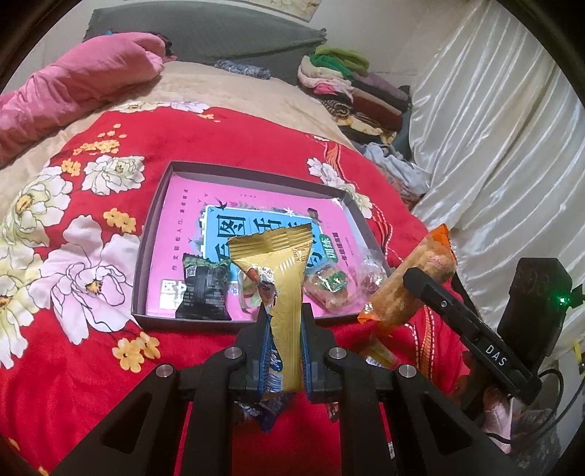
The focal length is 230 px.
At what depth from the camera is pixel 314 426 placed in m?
0.167

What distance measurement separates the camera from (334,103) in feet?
4.358

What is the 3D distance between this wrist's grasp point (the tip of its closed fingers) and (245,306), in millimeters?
93

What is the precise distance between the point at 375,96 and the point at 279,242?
193.2 centimetres

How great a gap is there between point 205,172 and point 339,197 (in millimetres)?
231

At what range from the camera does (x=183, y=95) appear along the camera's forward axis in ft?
1.847

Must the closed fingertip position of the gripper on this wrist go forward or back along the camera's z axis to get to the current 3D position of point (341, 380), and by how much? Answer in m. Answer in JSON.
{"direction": "back", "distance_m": 0.065}

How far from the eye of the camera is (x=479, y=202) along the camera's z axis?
107.3 centimetres

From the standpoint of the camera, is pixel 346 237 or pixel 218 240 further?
pixel 346 237

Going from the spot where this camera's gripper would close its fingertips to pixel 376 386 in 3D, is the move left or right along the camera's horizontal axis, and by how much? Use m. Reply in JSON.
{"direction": "right", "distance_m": 0.030}

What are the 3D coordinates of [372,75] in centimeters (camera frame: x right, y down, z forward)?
(70.2, -145.3, 136.5)

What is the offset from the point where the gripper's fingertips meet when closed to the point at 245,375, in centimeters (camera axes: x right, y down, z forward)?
(-1.4, 0.9, -6.1)

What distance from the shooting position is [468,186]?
1077mm

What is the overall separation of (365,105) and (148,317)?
188.1 centimetres

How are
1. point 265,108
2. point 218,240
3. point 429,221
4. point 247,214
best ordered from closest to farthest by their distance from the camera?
1. point 218,240
2. point 247,214
3. point 265,108
4. point 429,221

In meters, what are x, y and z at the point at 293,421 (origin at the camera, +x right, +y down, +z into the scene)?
(0.005, 0.158, 0.165)

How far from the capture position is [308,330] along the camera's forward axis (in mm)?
93

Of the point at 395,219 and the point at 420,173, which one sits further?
the point at 420,173

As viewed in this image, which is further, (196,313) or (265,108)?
(265,108)

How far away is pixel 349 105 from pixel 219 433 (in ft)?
5.998

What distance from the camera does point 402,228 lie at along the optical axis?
41.6cm

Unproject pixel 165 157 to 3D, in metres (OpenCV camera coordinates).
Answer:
(-0.204, -0.155, 0.313)

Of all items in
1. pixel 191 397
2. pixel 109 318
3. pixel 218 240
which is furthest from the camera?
pixel 218 240

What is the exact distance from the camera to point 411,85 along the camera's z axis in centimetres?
137.1

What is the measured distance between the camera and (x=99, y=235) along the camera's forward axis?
0.608ft

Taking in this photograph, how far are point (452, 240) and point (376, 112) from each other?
1151 mm

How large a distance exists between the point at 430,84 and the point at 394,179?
1001 mm
